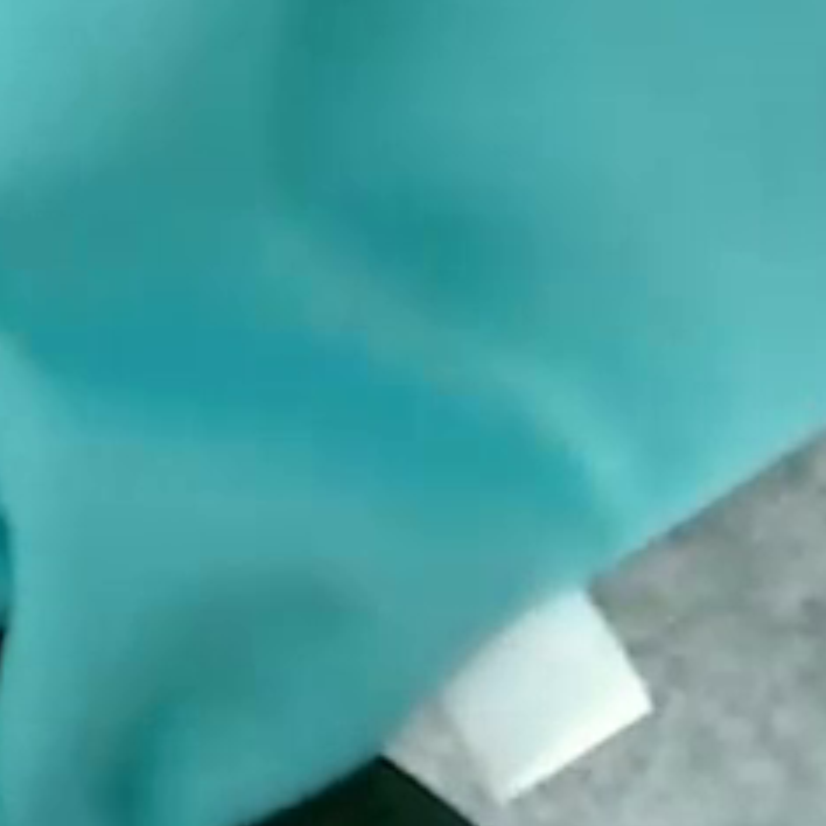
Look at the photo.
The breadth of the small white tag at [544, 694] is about 15 mm.
